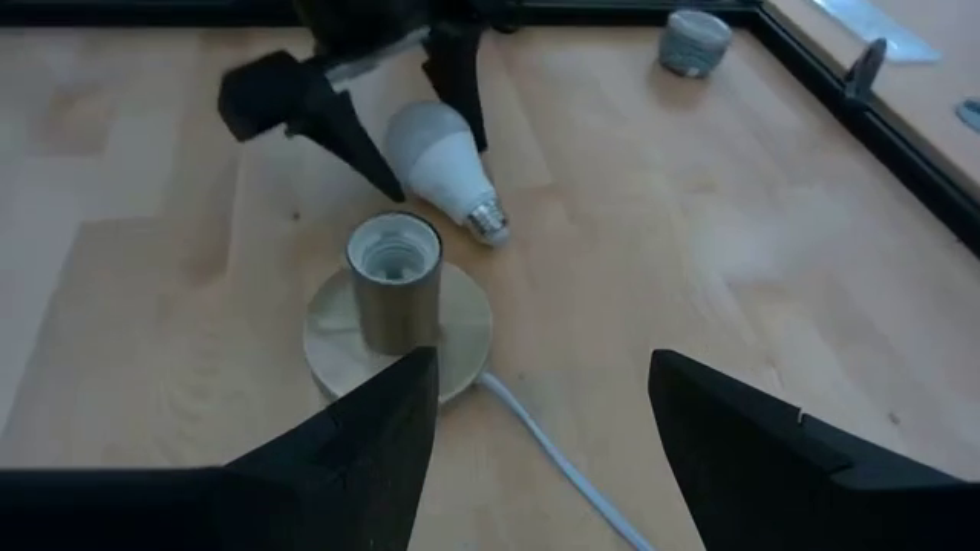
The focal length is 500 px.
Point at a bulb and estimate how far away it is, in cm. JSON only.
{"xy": [431, 146], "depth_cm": 29.5}
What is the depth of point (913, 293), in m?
0.339
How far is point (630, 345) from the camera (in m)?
0.289
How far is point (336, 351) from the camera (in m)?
0.254
